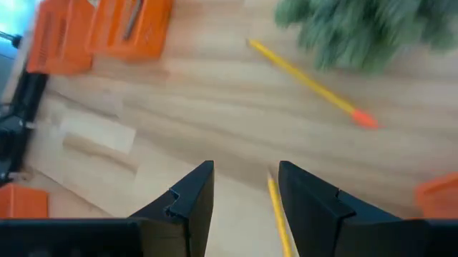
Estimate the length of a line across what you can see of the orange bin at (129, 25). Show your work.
Real size ≈ 12.0 cm
Opposite edges: (90, 30), (166, 30)
Size in pixels = 166 − 90 = 76 px
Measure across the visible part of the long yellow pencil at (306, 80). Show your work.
Real size ≈ 17.3 cm
Opposite edges: (249, 43), (376, 127)
Size in pixels = √((376 − 249)² + (127 − 43)²) = 152 px
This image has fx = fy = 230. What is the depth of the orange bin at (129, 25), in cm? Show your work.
Distance = focal length × real size / size in pixels = 230 × 12.0 / 76 = 36.3 cm
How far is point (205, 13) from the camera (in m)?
0.340
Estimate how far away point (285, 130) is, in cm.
25.6
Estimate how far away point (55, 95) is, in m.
0.478
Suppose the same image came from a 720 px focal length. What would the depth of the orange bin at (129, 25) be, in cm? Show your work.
Distance = focal length × real size / size in pixels = 720 × 12.0 / 76 = 113.7 cm
